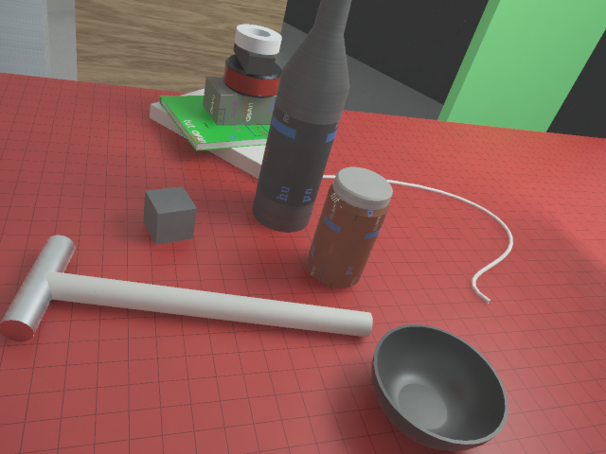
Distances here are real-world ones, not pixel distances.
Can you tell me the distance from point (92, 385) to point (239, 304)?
14.1 cm

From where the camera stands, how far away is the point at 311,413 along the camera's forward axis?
16.67 inches

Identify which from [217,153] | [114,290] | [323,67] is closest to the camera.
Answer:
[114,290]

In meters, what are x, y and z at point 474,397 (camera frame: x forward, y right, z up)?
(0.456, 0.158, -0.157)

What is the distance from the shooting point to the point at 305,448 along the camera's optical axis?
39.7 cm

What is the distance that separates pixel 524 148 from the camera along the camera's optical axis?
1.04 meters

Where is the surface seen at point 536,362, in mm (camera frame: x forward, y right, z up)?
(539, 254, -148)

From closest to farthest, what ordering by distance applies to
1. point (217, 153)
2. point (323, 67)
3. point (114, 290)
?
point (114, 290) < point (323, 67) < point (217, 153)

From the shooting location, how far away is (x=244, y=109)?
728mm

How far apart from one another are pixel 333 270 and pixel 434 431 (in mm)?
186

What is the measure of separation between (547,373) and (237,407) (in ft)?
1.11

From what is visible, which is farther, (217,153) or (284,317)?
(217,153)

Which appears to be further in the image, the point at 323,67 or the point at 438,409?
the point at 323,67

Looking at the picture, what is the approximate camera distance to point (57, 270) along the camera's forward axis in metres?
0.46

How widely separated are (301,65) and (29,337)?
355 millimetres

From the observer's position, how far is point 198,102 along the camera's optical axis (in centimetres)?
76.9

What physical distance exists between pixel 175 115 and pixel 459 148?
549 mm

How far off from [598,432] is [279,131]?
44.2 centimetres

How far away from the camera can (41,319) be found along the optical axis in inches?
16.66

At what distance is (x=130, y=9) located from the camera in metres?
1.81

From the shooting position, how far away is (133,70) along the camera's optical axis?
76.50 inches

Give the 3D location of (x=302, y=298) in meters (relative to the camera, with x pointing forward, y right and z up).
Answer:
(0.532, -0.001, -0.077)
